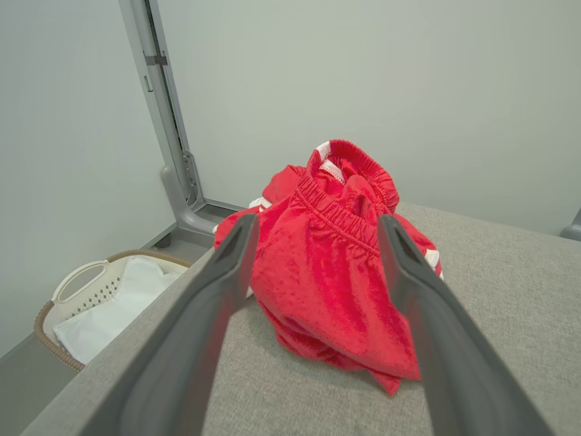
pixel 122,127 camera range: 65.1 centimeters
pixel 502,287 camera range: 25.8 centimeters
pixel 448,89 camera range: 51.5 centimeters
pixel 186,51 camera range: 71.1 centimeters
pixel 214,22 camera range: 63.9 centimeters
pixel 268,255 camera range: 19.3 centimeters
